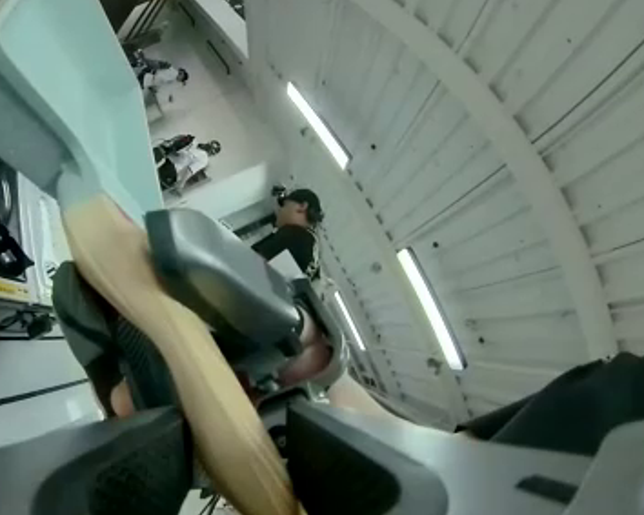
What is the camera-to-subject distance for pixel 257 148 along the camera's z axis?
14.432 ft

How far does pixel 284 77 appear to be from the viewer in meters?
3.734

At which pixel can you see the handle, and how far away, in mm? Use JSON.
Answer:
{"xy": [199, 377], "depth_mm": 68}

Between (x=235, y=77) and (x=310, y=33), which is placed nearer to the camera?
(x=310, y=33)

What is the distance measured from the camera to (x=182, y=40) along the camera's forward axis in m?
4.003

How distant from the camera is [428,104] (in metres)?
2.089

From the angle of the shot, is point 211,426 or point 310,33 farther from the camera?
point 310,33

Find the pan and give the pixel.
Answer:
(46, 66)

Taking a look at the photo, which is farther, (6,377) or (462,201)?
(462,201)

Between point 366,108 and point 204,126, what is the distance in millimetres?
2813

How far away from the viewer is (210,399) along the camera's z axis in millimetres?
67

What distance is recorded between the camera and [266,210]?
506.4 cm

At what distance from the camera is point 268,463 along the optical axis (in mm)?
67

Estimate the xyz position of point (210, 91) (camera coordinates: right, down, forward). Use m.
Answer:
(-1.769, -2.952, 4.150)

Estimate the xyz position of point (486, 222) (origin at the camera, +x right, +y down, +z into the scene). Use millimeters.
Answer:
(1286, -271, 2133)

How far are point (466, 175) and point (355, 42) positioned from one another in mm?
1552

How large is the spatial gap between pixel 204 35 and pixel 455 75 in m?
4.919

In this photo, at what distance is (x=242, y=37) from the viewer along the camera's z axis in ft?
12.272

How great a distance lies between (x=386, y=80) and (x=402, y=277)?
212.9cm
